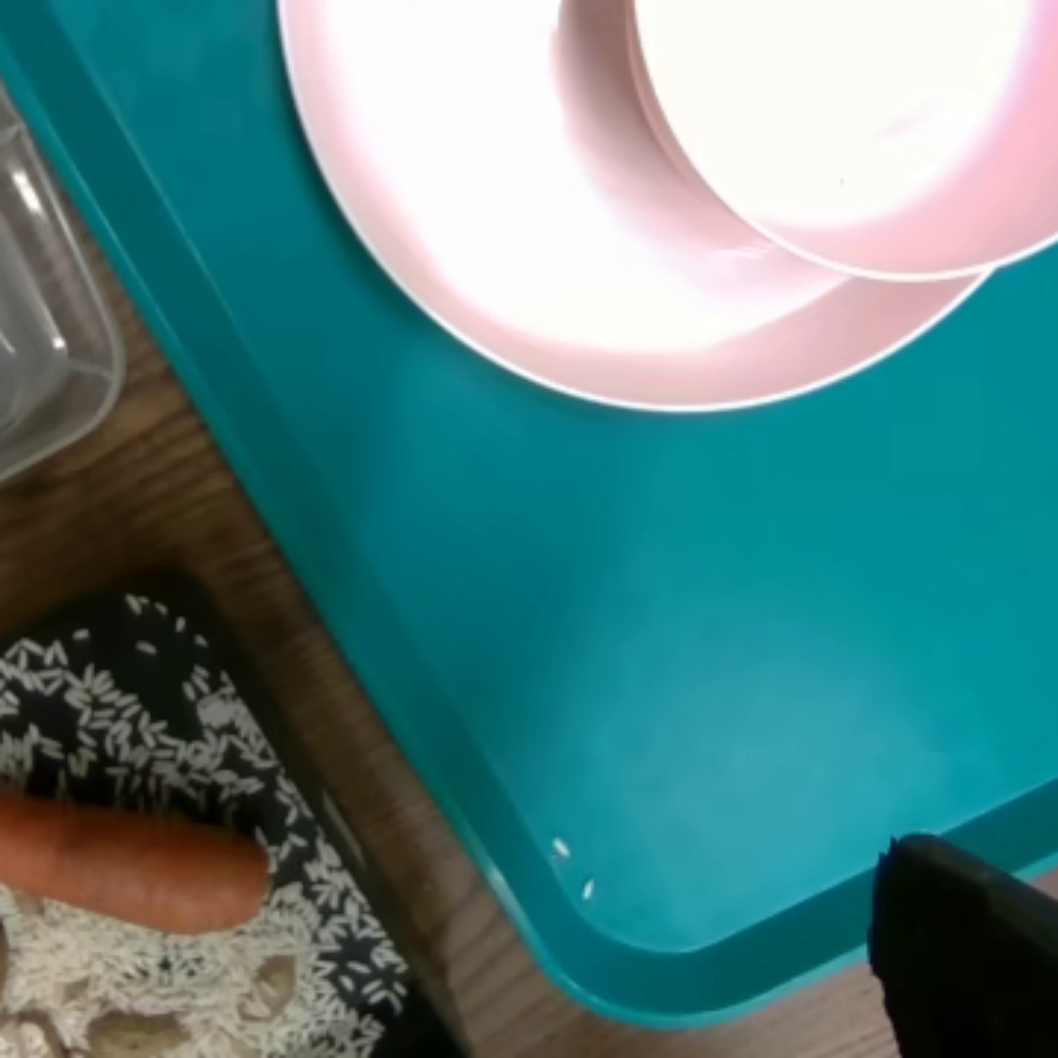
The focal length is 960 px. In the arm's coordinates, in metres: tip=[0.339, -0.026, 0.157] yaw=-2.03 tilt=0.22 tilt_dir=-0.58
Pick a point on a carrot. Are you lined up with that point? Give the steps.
Carrot: at (168, 877)
Going straight down, the gripper lands at: (403, 516)
Offset right in the picture ≈ -0.061 m
Offset up in the picture ≈ -0.089 m
Picture right, in the arm's axes = (cos(yaw), sin(yaw)) = (cos(-2.03), sin(-2.03)) = (-0.443, -0.896)
Picture up, in the arm's axes = (-sin(yaw), cos(yaw)) = (0.896, -0.443)
Move = offset right · picture right + offset up · picture up = -0.061 · (-0.443, -0.896) + (-0.089) · (0.896, -0.443) = (-0.053, 0.094) m
New position = tip + move = (0.339, -0.026) + (-0.053, 0.094) = (0.286, 0.068) m
Length of the move = √((-0.053)² + 0.094²) = 0.108 m
Lined up (within 0.02 m)? 0.108 ≥ 0.02, so no
